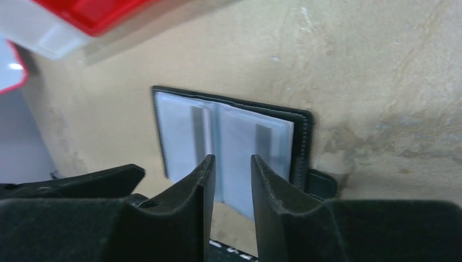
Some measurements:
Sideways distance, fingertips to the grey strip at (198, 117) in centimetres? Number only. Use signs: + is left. 2.9
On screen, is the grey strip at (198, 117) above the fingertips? yes
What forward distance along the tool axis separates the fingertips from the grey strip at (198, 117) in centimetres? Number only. 5.1
